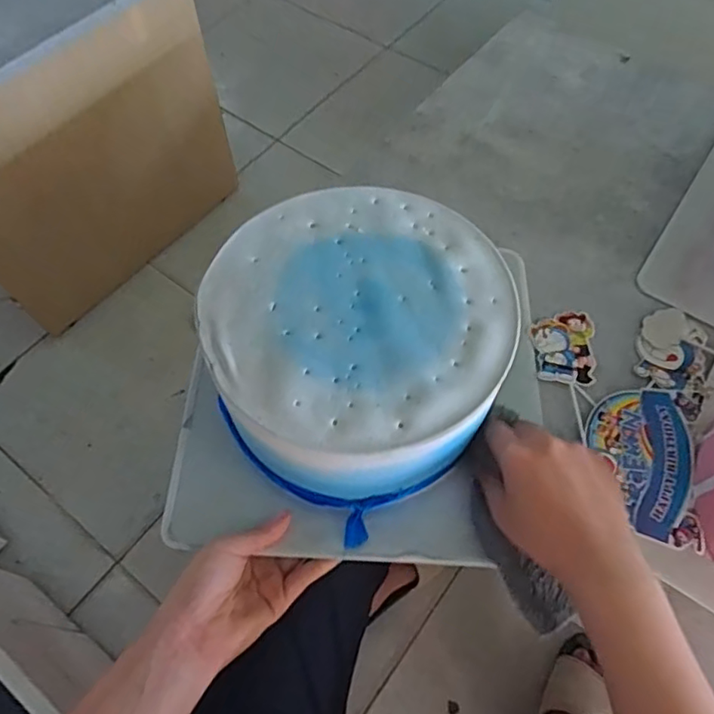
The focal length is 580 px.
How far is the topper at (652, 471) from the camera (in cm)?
41.6
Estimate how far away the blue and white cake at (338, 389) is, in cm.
40.0
